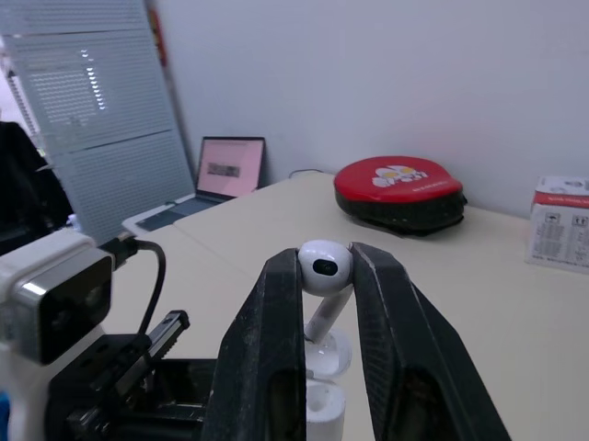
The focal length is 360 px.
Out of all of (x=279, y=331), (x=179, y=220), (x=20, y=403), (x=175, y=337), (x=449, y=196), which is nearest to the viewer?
(x=279, y=331)

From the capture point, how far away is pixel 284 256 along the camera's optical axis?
9.4cm

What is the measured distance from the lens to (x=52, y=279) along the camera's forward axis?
141mm

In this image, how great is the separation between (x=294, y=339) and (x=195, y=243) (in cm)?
62.3

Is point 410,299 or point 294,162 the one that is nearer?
point 410,299

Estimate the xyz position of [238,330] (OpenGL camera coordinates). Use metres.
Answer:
(-0.011, -0.021, -0.068)

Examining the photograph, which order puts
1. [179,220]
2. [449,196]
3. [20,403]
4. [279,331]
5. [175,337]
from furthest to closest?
1. [179,220]
2. [449,196]
3. [175,337]
4. [20,403]
5. [279,331]

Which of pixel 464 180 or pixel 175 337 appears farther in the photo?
pixel 464 180

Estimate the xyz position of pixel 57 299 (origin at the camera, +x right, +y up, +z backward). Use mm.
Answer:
(-95, -32, -140)

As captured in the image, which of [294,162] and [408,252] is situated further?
[294,162]

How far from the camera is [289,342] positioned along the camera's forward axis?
0.205 feet

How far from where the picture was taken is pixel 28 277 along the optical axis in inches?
5.48

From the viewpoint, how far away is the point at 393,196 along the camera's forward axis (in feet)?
1.871

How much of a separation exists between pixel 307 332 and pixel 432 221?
1.558 feet

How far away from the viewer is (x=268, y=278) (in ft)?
0.263

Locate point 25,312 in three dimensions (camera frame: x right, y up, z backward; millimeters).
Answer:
(-103, -35, -133)

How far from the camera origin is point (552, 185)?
48.7cm

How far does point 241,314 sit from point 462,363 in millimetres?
42

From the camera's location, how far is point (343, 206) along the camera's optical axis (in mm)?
650

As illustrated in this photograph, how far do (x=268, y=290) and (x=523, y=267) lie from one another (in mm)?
500

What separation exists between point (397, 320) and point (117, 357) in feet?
0.492

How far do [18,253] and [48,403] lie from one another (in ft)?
0.215

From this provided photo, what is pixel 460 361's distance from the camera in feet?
0.201
